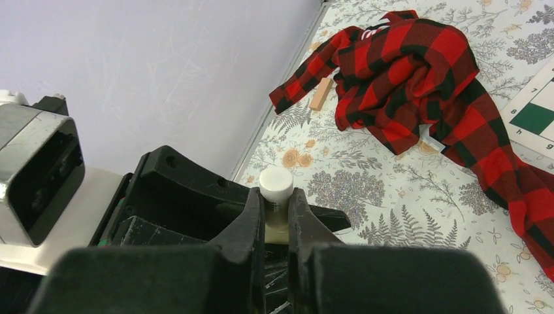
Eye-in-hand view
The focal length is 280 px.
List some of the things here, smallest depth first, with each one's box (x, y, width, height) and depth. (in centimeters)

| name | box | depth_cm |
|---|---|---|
| red plaid shirt | [270, 11, 284, 268] | 39.3 |
| wooden block | [309, 78, 24, 33] | 62.4 |

